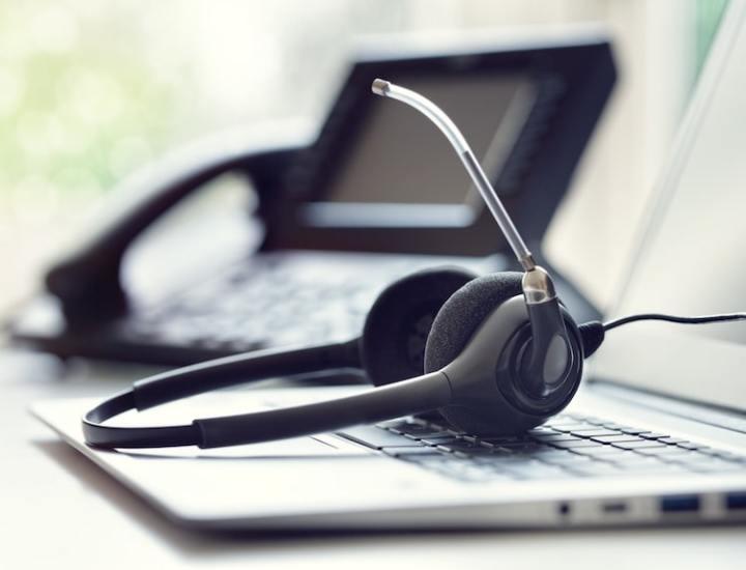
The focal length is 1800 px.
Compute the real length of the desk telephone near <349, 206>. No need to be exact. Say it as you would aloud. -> three hundred ten millimetres
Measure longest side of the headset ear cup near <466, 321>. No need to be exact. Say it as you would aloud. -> forty-nine millimetres
